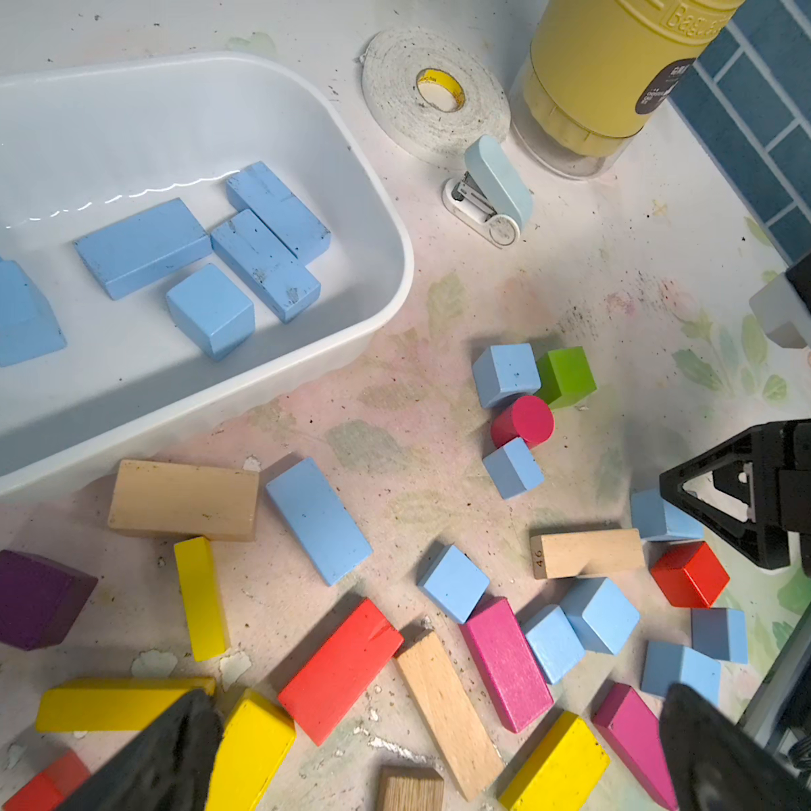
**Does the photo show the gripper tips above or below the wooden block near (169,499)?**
below

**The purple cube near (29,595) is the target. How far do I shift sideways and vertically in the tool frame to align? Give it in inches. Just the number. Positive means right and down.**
(-6.5, 1.9)

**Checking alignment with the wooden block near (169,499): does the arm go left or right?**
left

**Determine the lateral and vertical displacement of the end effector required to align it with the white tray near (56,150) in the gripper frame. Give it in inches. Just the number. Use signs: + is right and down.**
(-7.4, -4.1)

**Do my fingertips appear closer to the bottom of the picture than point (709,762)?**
no

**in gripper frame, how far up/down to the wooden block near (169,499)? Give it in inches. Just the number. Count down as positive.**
1.2

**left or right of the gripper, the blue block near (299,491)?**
left

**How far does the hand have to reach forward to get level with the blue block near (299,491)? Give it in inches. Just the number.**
5.5

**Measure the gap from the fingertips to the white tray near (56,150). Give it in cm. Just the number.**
29.4

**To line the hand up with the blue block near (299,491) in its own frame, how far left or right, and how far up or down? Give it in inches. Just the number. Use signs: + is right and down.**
(-2.8, 1.8)

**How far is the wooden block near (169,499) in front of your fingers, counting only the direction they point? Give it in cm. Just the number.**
11.0

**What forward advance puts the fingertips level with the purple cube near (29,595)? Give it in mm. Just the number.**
74

